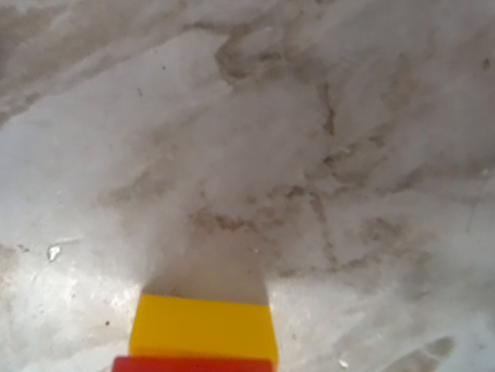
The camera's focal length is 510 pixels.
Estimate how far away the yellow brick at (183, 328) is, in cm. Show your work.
Physical size ≈ 3.1 cm
Edges: (133, 322), (275, 340)
Size in pixels = √((275 − 133)² + (340 − 322)²) = 143 px
Distance = focal length × physical size / size in pixels = 510 × 3.1 / 143 = 11.1 cm
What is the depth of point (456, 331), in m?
0.12
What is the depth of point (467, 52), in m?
0.11
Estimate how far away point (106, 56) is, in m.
0.11
